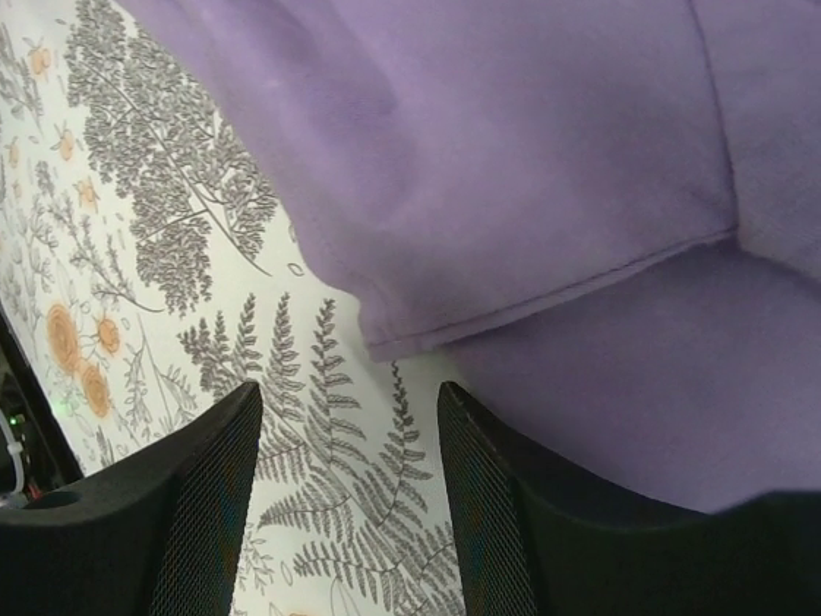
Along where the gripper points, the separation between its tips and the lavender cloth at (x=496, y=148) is 0.7 in.
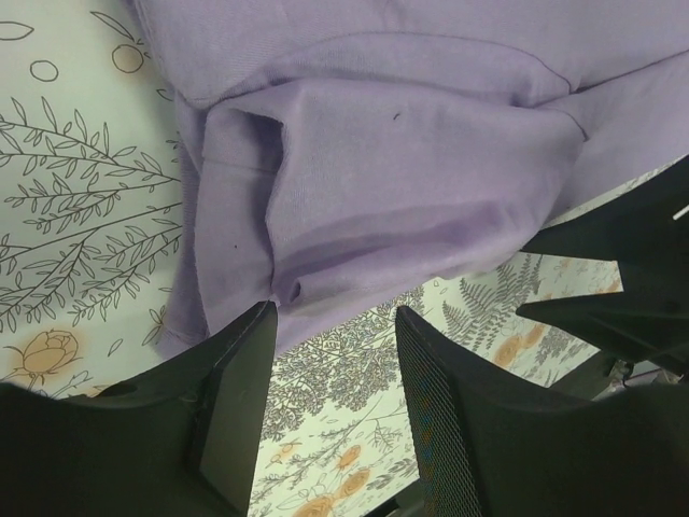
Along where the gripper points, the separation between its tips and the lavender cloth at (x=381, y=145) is 2.5 in.
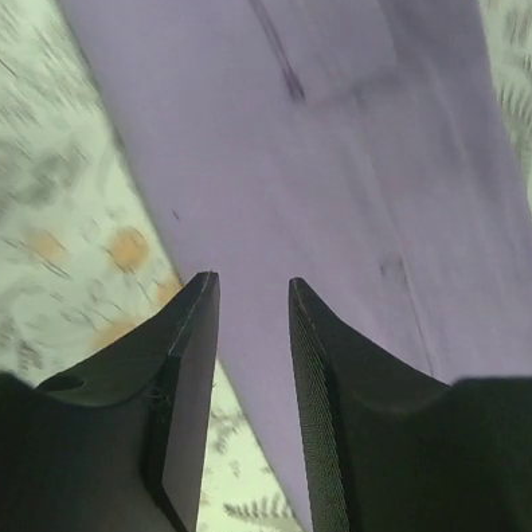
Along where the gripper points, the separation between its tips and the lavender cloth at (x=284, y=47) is 6.2 in.
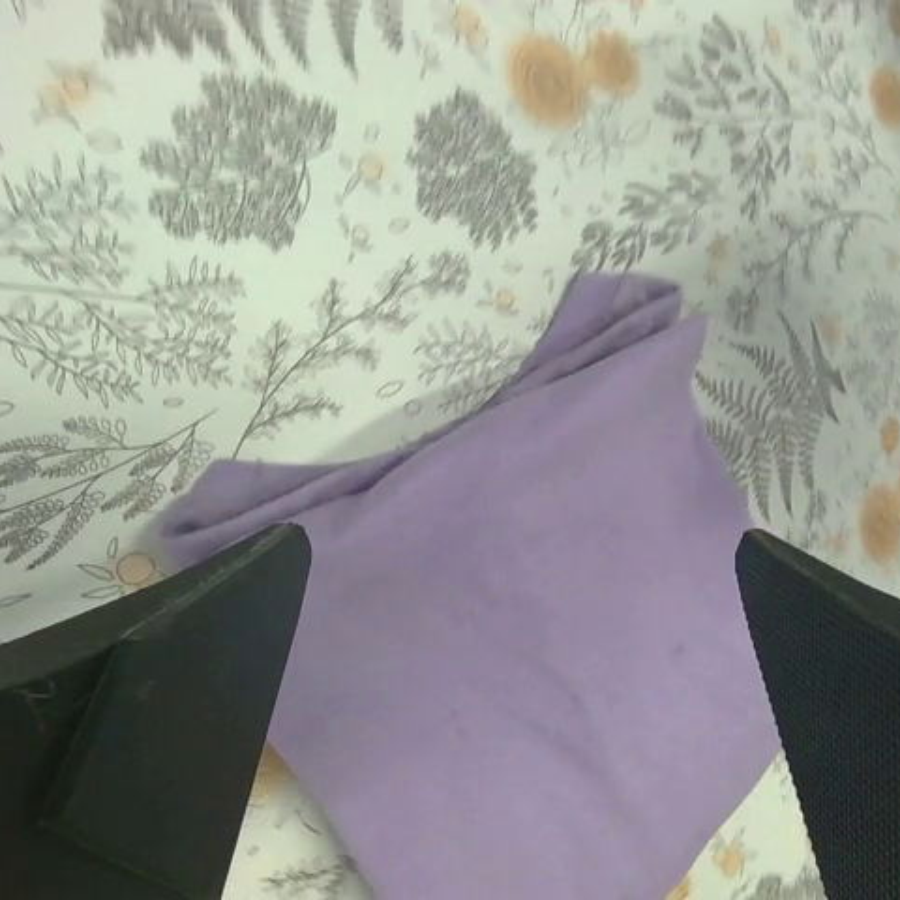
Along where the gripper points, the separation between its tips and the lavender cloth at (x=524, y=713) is 1.2 in.
